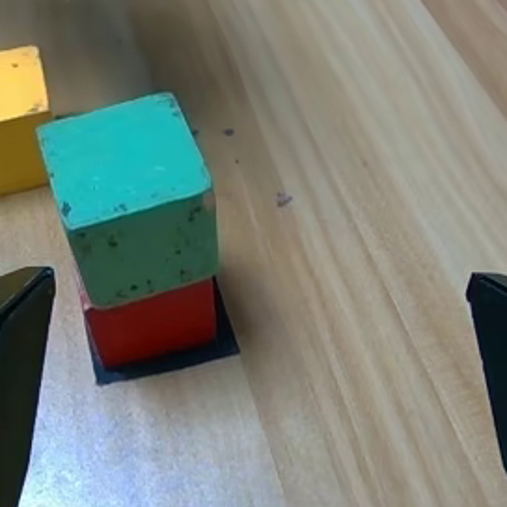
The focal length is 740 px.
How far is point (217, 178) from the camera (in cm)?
29.6
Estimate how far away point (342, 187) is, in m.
0.289
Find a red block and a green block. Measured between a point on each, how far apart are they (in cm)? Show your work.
Red block: pixel (170, 321), depth ≈ 23.5 cm
Green block: pixel (129, 178), depth ≈ 19.6 cm
Offset across the image ≈ 4.3 cm
Depth offset = 23.5 - 19.6 = 3.9 cm
Straight-line distance = sqrt(offset across the image^2 + depth offset^2) = sqrt(4.3^2 + 3.9^2) = 5.8 cm
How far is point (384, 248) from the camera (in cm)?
27.0
